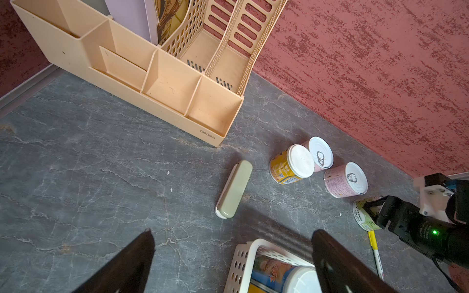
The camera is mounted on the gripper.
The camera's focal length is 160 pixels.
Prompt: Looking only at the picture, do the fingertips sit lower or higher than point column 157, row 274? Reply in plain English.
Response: The fingertips are higher in the picture.

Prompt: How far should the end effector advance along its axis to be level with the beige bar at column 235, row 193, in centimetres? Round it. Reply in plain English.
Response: Roughly 16 cm.

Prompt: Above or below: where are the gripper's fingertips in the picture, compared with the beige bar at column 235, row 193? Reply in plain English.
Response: In the picture, the gripper's fingertips are below the beige bar at column 235, row 193.

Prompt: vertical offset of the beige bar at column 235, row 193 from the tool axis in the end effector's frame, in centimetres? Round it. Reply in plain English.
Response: Shift 11 cm down.

